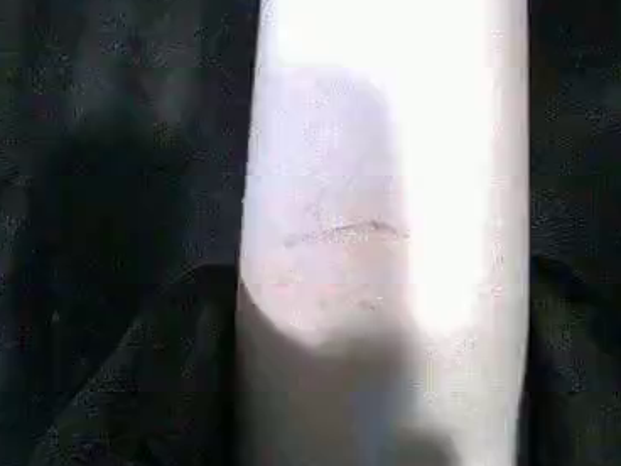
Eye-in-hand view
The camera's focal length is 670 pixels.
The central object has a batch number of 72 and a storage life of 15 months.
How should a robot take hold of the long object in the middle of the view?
Grip it gently from its two long sides, without pressing hard on its front face.
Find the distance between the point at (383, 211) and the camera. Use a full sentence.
The camera sees the point at (383, 211) at a depth of 7.5cm.
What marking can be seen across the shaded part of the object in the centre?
A thin, dark, slightly curved line runs across it.
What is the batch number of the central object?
72
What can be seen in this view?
A long pale object, dark material around it
